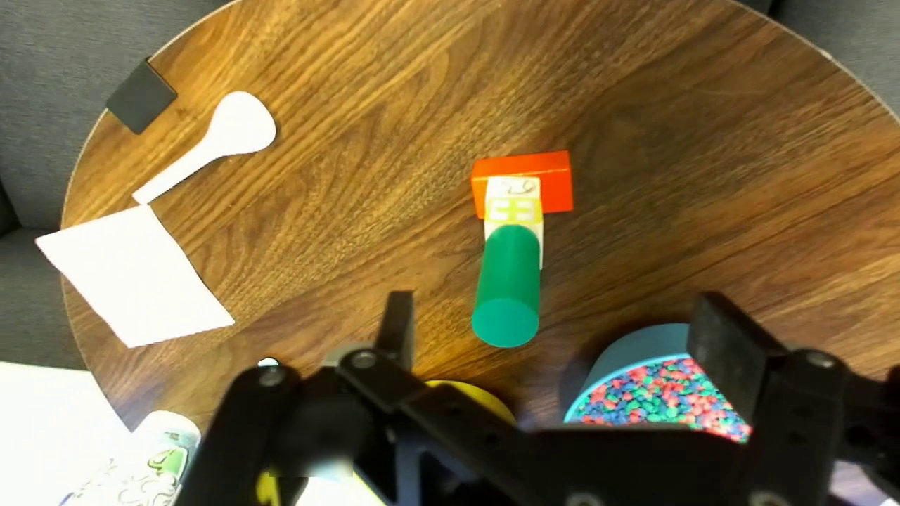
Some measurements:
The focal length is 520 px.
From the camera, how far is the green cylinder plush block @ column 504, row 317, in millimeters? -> approximately 215 millimeters
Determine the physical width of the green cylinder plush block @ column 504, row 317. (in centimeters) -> approximately 2.6 centimeters
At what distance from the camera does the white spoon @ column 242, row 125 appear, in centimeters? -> approximately 33.6 centimeters
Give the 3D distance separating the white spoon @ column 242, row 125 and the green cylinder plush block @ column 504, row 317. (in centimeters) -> approximately 22.8 centimeters
